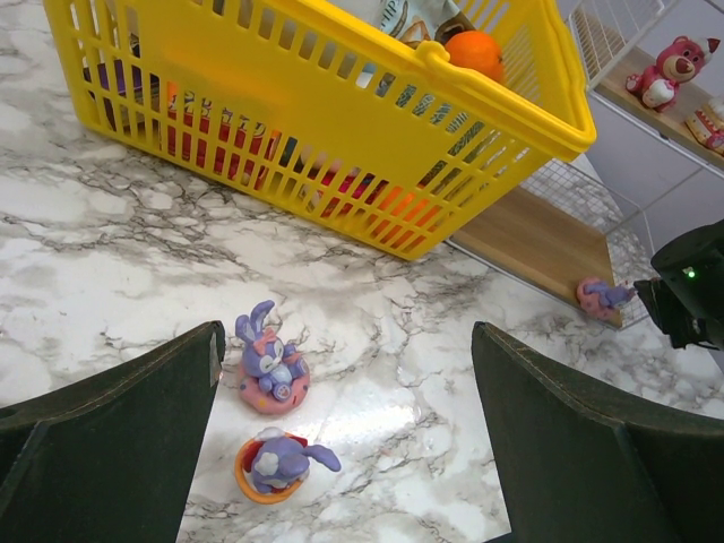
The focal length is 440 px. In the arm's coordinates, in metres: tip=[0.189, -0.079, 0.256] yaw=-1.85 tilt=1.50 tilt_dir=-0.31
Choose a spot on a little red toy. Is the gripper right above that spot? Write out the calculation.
Little red toy: at (687, 55)
Spot straight below the gripper: (234, 462)
Gap right in the image ≈ 0.293 m
Gap up in the image ≈ 0.311 m
Image right, in the arm's axes = (cos(yaw), sin(yaw)) = (cos(-1.85), sin(-1.85)) = (-0.276, -0.961)
Image up, in the arm's axes = (-sin(yaw), cos(yaw)) = (0.961, -0.276)
Move = gap right * image right + gap up * image up = 0.293 * (-0.276, -0.961) + 0.311 * (0.961, -0.276) = (0.218, -0.367) m
Target = tip + move = (0.189, -0.079) + (0.218, -0.367) = (0.407, -0.446) m
Distance to move = sqrt(0.218^2 + (-0.367)^2) = 0.427 m
Lined up (within 0.02 m)? 0.427 >= 0.02, so no
